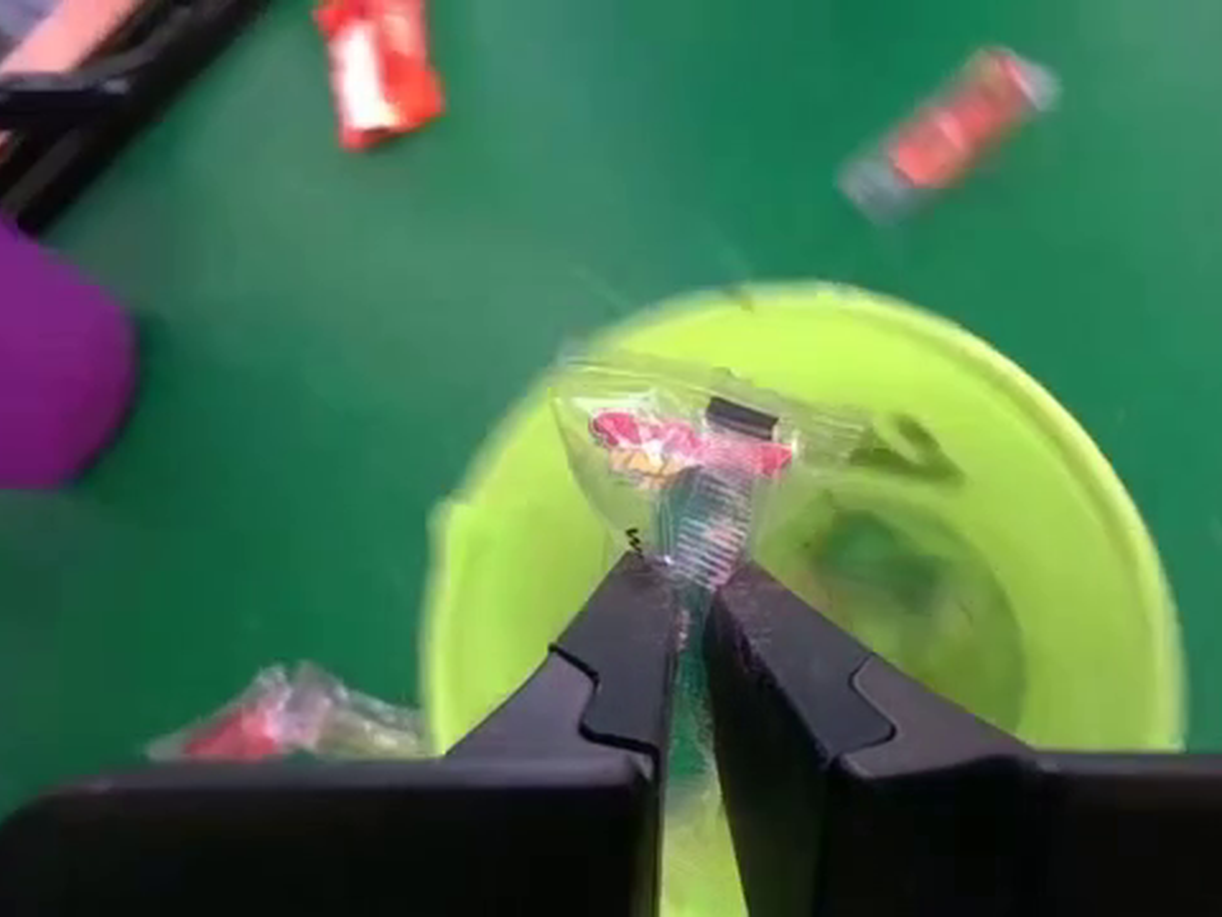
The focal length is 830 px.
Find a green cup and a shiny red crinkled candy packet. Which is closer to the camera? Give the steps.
Green cup: pixel (971, 548), depth ≈ 24.8 cm
Shiny red crinkled candy packet: pixel (388, 87), depth ≈ 40.2 cm
Compare the depths: 24.8 < 40.2
Answer: green cup
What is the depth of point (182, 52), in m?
0.481
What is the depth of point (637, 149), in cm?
34.7
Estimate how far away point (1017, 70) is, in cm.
27.4
